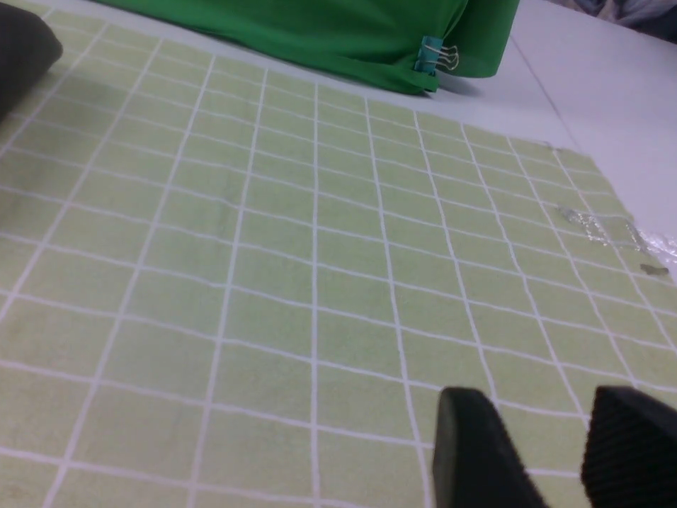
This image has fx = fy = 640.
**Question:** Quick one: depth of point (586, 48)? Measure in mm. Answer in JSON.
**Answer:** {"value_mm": 1055}

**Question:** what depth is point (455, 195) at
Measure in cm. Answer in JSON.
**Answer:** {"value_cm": 51.6}

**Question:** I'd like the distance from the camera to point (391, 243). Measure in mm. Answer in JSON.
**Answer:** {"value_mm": 431}

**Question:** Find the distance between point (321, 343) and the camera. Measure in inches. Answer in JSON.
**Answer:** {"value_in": 13.2}

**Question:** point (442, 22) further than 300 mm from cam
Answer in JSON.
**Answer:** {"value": true}

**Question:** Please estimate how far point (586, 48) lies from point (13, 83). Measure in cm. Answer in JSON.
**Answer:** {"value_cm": 92.0}

